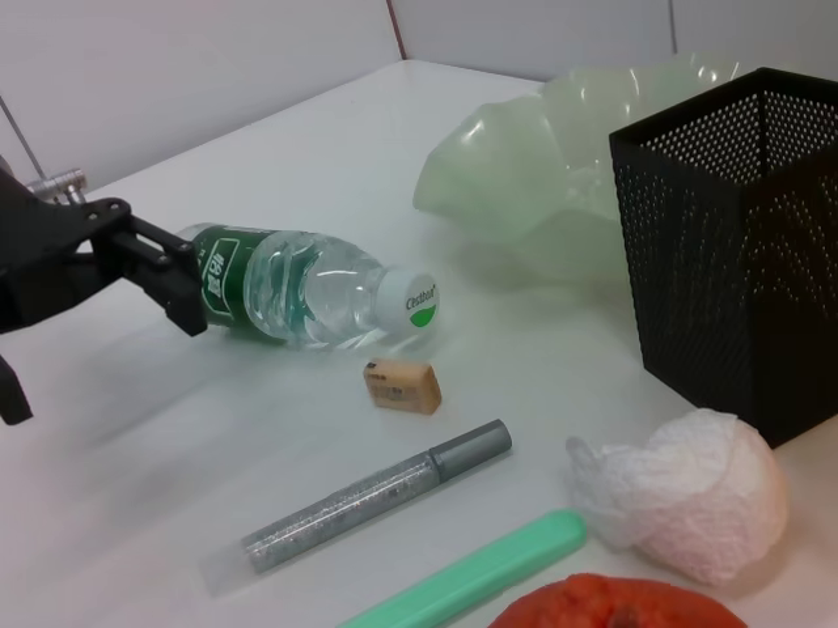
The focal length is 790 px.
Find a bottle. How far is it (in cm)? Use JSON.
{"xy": [307, 288], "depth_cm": 40.2}
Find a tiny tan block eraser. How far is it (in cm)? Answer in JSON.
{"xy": [400, 385], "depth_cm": 35.4}
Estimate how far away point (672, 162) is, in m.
0.259
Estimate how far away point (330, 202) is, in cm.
61.1
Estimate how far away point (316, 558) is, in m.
0.304
